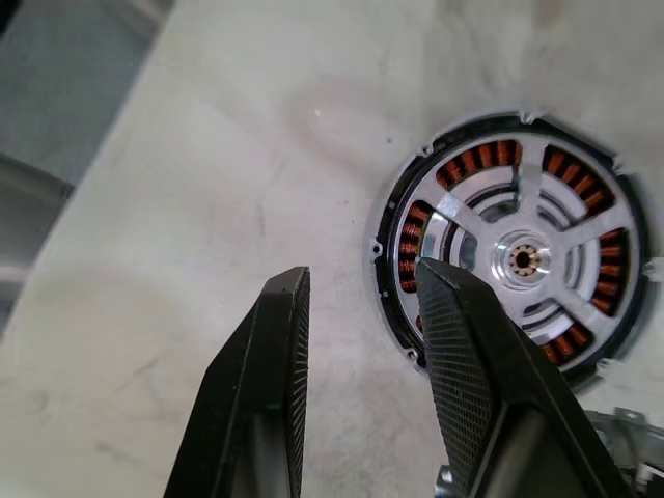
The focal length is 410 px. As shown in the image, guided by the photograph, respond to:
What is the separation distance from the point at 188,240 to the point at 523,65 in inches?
6.12

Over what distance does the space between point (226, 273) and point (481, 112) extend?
12.5 centimetres

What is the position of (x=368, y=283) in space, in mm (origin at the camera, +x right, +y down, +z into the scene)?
(17, 14, 165)

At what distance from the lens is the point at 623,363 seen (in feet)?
0.47

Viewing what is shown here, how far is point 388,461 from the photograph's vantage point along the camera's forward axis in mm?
163

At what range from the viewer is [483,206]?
147 mm

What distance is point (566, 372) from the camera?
0.14 meters

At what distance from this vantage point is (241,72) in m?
0.17

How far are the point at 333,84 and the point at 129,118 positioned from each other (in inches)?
3.41

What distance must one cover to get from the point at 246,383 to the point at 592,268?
0.13m

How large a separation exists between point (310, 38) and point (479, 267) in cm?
11.4

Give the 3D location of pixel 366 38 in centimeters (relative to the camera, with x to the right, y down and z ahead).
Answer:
(1.7, -8.7, 16.9)

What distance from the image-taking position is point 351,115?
0.17 metres

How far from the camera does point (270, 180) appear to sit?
0.561 feet

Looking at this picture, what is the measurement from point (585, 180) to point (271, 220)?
0.12 m

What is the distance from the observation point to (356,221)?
0.17 metres

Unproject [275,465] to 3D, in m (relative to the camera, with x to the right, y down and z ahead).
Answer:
(-0.008, 0.033, 0.062)

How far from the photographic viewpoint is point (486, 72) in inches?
6.64
